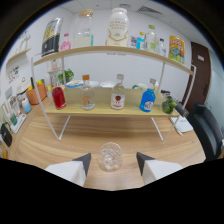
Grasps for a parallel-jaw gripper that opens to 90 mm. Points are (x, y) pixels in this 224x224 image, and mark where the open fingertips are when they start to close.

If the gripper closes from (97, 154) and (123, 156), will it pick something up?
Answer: Yes

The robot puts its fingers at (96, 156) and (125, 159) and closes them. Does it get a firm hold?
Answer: Yes

